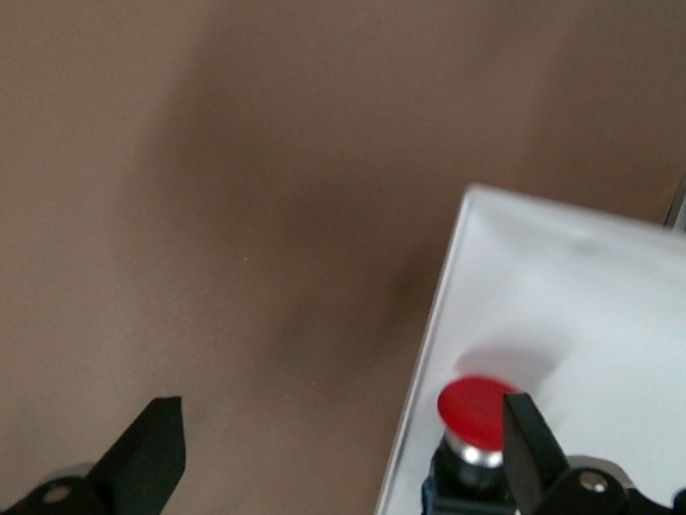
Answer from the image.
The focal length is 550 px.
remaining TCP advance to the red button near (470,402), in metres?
~0.035 metres
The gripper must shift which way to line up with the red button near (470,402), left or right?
right
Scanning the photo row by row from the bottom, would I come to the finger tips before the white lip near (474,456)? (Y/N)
N
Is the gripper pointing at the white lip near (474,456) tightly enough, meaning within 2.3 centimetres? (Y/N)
N
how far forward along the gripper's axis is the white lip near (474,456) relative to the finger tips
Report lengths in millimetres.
~19 millimetres
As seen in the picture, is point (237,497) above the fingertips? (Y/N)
N
